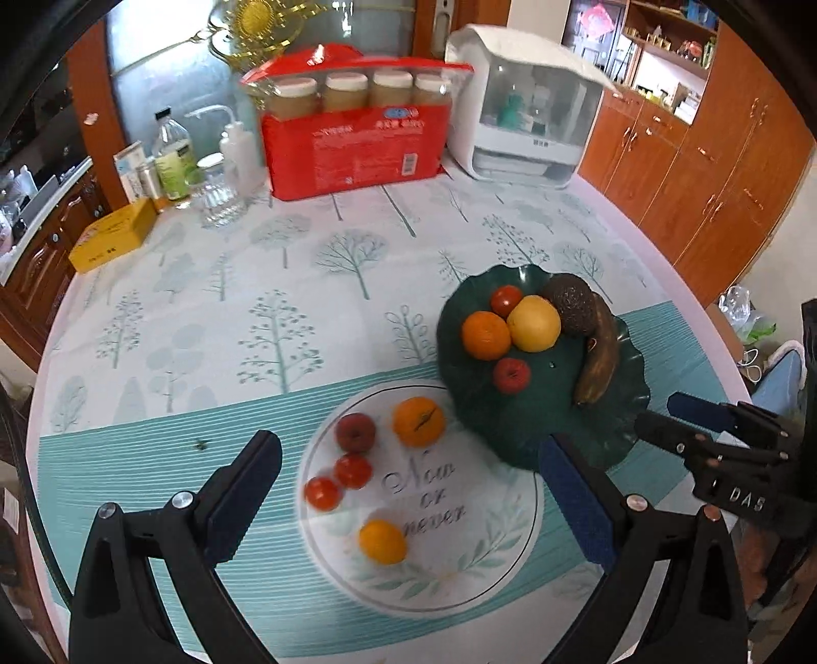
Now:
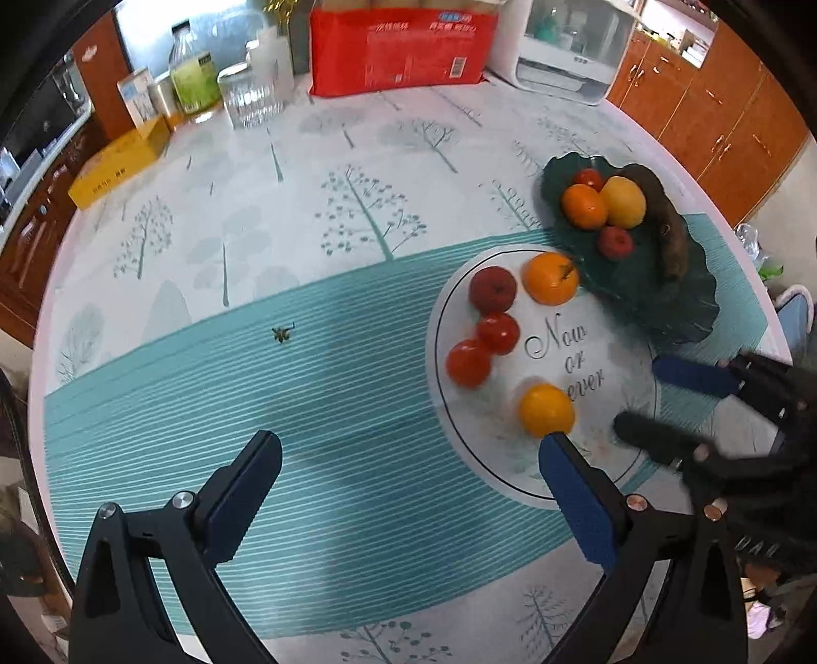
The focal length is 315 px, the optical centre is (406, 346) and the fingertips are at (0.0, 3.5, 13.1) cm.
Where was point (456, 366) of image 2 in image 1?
[307, 496]
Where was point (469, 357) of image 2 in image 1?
[317, 492]
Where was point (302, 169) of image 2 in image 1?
[240, 289]
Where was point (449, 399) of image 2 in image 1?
[310, 516]
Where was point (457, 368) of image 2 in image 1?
[308, 497]
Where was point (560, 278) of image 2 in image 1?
[417, 425]
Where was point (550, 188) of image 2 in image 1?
[453, 315]
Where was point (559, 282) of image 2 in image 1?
[416, 428]
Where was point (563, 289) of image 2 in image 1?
[425, 433]
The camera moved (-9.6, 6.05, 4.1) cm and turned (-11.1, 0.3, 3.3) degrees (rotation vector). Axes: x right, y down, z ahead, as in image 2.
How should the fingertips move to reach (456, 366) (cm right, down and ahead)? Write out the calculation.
In image 1: (307, 496)
Lens distortion: too large to triangulate
Estimated depth: about 17.8 cm
Right of the camera = (x - centre x) * depth / focal length = (456 - 406) * 17.8 / 315 = 2.8 cm
Down from the camera = (y - centre y) * depth / focal length = (366 - 346) * 17.8 / 315 = 1.1 cm
Offset = (right, down, depth) - fingertips = (2.8, 1.1, 17.8) - (0.0, 3.5, 13.1) = (2.8, -2.4, 4.7) cm
Would the fingertips close on that exact spot? no
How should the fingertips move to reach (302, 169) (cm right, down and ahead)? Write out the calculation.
In image 1: (240, 289)
Lens distortion: too large to triangulate
Estimated depth: about 26.5 cm
Right of the camera: about -10.4 cm
Down from the camera: about -17.5 cm
Offset = (right, down, depth) - fingertips = (-10.4, -17.5, 26.5) - (0.0, 3.5, 13.1) = (-10.4, -21.0, 13.4) cm
Would the fingertips close on that exact spot? no
